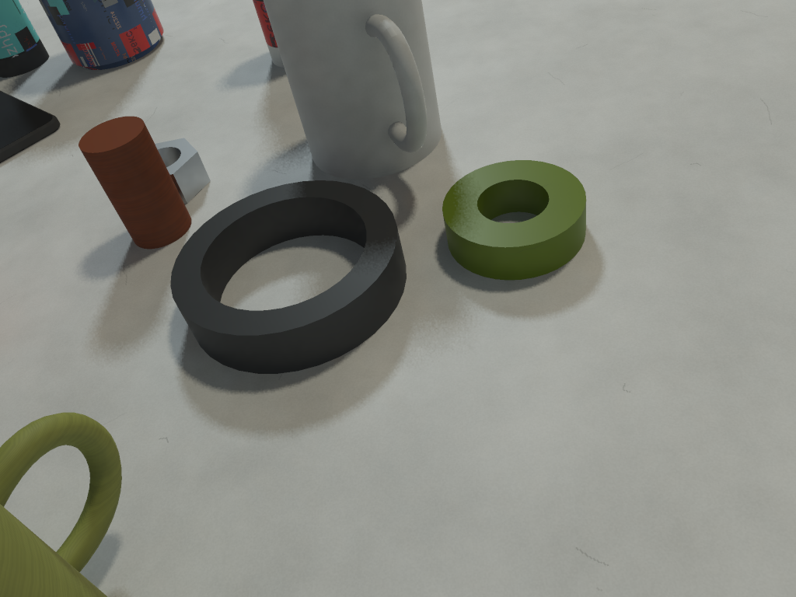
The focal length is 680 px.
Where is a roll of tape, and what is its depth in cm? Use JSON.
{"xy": [307, 321], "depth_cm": 26.8}
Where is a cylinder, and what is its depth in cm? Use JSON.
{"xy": [136, 181], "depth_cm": 33.6}
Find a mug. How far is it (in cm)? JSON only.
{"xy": [359, 82], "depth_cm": 33.5}
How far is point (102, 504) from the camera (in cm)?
22.3
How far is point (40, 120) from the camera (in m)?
0.487
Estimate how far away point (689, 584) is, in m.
0.197
